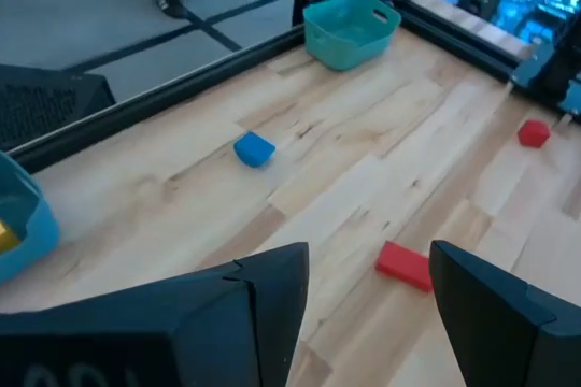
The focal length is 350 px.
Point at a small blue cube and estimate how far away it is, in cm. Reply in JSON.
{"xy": [254, 149], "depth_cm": 40.6}
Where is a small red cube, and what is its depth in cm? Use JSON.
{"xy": [533, 133], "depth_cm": 51.2}
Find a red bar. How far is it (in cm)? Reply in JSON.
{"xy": [405, 267], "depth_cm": 35.6}
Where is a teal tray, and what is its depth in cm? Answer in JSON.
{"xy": [351, 30], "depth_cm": 62.2}
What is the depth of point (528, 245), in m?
0.414
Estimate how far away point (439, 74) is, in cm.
60.2
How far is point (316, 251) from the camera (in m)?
0.365
